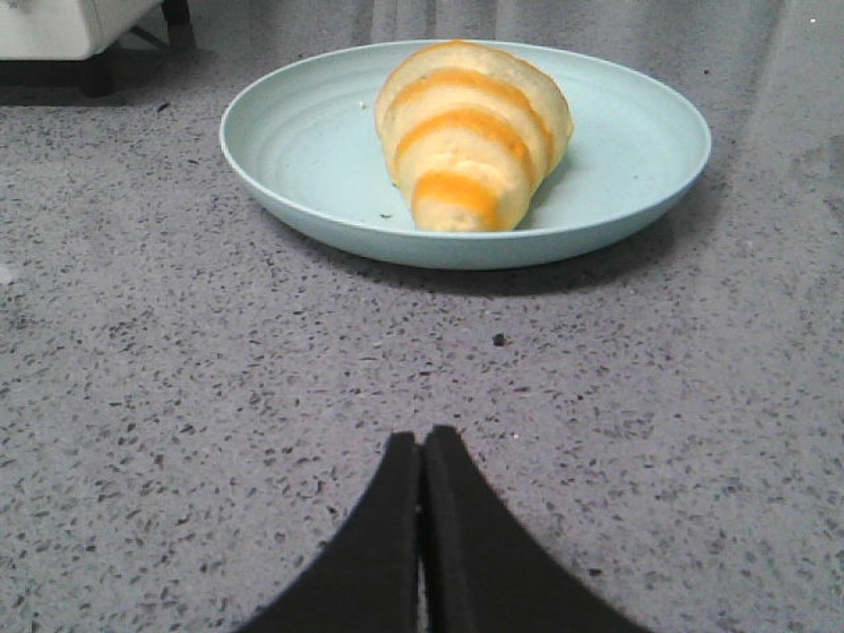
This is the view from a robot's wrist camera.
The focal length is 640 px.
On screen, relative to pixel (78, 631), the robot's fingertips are higher.
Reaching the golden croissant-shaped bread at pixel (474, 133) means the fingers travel 1.8cm to the right, 4.6cm up and 14.1cm forward.
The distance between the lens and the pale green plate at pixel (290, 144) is 30.0cm.
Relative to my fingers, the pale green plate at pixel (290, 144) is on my left.
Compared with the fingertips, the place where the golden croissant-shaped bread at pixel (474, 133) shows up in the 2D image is higher.
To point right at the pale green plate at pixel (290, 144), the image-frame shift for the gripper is up.
